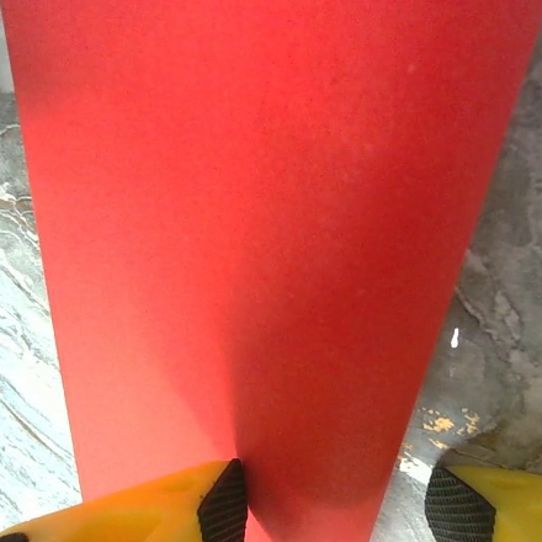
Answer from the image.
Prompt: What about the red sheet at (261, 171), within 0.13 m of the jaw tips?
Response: Yes.

